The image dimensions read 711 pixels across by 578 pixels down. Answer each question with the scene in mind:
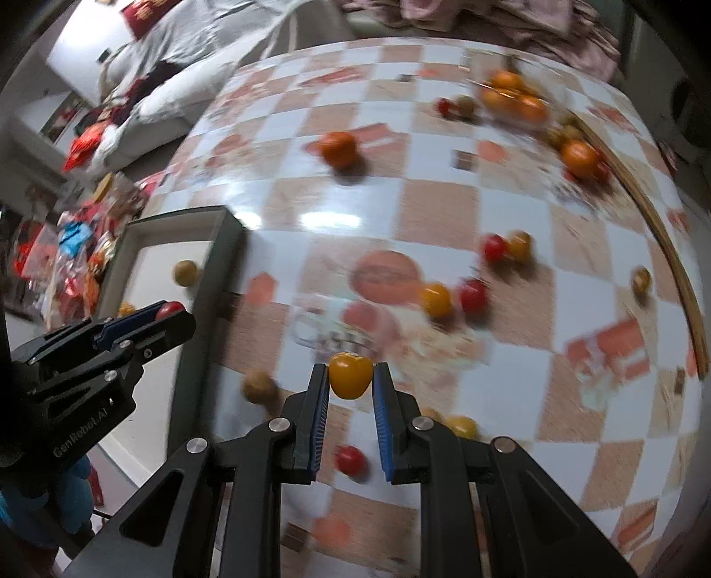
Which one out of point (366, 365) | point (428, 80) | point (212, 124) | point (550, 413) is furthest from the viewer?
point (212, 124)

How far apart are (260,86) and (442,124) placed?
338 mm

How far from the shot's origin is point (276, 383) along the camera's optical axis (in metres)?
0.197

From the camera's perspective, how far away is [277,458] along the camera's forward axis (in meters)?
0.063

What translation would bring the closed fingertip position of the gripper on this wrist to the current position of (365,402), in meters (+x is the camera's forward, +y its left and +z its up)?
(0.048, -0.010, -0.031)

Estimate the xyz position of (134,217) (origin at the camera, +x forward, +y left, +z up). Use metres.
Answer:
(0.607, 0.648, 0.259)

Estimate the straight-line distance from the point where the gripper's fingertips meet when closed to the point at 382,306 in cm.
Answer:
7.5

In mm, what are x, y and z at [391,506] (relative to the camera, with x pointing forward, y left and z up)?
(150, -29, -141)

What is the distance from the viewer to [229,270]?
0.237 meters

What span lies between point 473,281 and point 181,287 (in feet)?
0.878

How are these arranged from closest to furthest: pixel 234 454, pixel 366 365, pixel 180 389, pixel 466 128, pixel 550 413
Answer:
pixel 234 454, pixel 366 365, pixel 550 413, pixel 180 389, pixel 466 128

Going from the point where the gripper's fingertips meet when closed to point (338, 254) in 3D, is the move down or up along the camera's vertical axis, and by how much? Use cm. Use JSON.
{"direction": "up", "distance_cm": 7.5}

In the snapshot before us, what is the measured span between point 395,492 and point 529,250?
19.1 cm

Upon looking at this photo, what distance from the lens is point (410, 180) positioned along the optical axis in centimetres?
21.5

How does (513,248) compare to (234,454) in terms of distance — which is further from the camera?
(513,248)

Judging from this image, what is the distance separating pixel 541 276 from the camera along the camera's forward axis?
0.166 m

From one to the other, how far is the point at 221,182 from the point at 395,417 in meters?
0.321

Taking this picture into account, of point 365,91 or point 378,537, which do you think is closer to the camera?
point 378,537

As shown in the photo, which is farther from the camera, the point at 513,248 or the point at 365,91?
the point at 365,91

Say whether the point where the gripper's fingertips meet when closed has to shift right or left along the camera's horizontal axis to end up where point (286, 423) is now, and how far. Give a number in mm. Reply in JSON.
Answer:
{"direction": "left", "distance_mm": 19}

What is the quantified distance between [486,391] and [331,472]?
4.77 inches

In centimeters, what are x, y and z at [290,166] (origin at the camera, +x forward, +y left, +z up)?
(25.7, 6.1, 14.4)

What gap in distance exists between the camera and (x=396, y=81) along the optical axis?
0.264 meters

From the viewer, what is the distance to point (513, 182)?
0.190m

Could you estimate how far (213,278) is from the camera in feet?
0.713

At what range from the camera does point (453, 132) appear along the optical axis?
0.219 m

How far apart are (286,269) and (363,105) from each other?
0.220m
